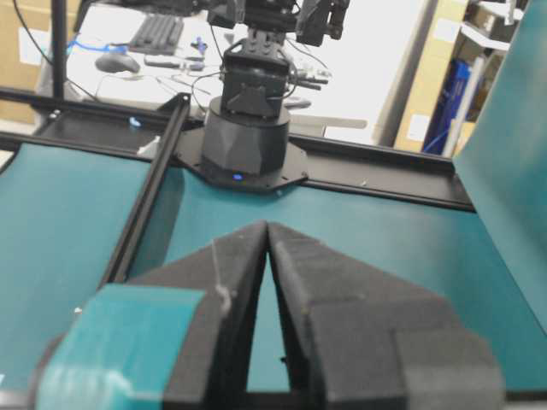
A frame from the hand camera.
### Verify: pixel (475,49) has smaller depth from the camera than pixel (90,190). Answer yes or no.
No.

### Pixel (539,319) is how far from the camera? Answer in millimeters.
656

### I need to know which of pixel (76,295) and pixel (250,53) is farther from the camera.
pixel (250,53)

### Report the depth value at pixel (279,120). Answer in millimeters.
803

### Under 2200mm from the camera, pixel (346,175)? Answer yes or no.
Yes.

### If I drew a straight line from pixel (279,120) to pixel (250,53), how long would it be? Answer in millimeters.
114

